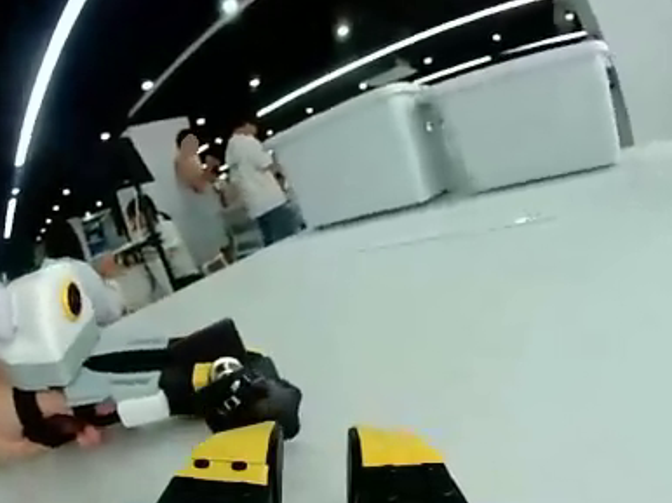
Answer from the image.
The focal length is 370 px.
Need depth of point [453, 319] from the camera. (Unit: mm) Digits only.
255
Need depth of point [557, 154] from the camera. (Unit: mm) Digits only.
613
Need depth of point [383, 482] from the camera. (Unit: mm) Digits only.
72
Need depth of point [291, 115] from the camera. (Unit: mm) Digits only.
4838
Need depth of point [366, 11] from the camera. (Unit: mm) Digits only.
3742
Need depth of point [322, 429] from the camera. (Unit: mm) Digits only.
177
